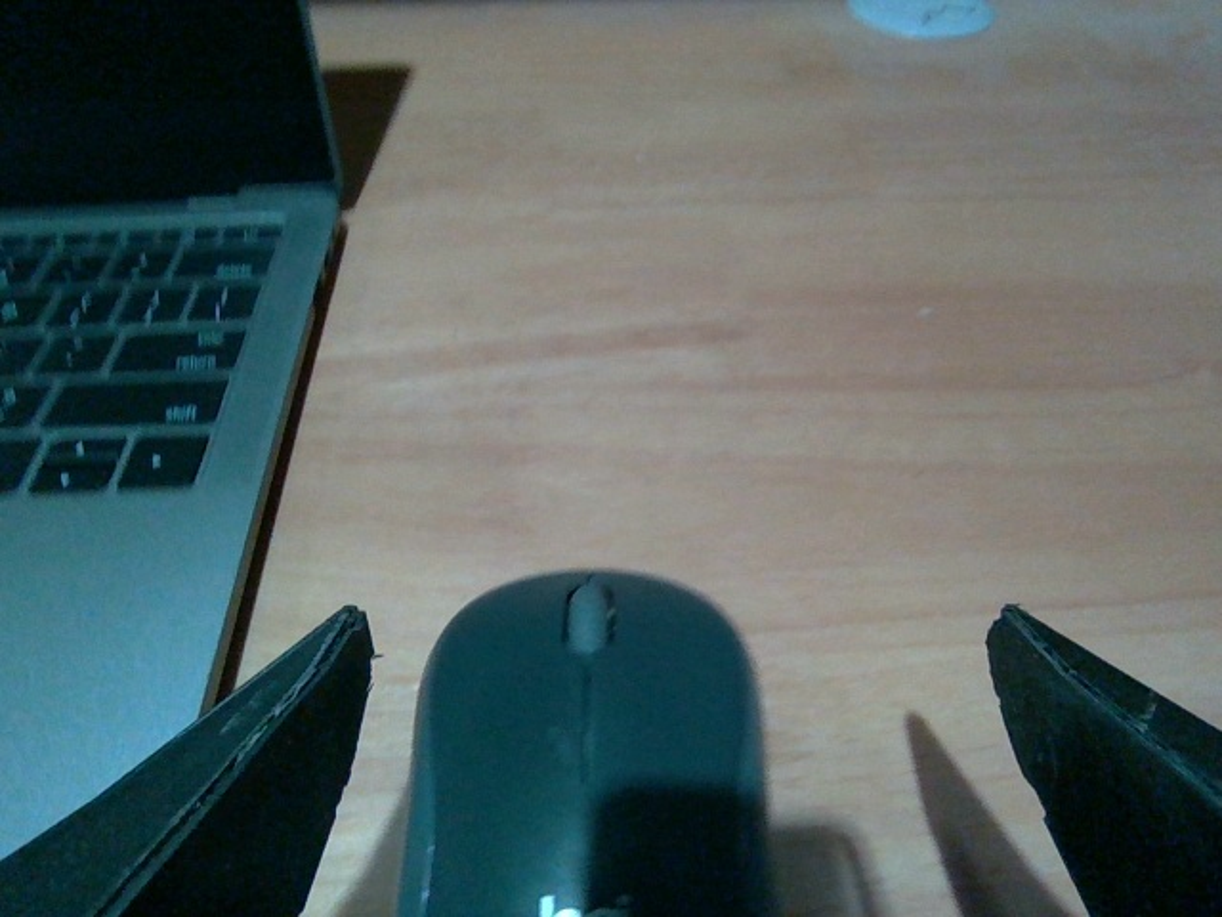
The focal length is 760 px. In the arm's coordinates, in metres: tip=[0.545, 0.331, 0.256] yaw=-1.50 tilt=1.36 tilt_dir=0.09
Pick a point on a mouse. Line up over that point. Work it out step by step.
Mouse: pixel (589, 747)
Going straight down, the gripper lands at: (672, 704)
Offset right in the picture ≈ -0.013 m
Offset up in the picture ≈ -0.007 m
Picture right, in the arm's axes = (cos(yaw), sin(yaw)) = (cos(-1.50), sin(-1.50)) = (0.071, -0.997)
Picture up, in the arm's axes = (-sin(yaw), cos(yaw)) = (0.997, 0.071)
Move = offset right × picture right + offset up × picture up = -0.013 × (0.071, -0.997) + (-0.007) × (0.997, 0.071) = (-0.008, 0.012) m
Goal = tip + move = (0.545, 0.331) + (-0.008, 0.012) = (0.537, 0.343) m
Length of the move = √((-0.008)² + 0.012²) = 0.014 m
Lined up already (within 0.02 m)? 0.014 < 0.02, so yes
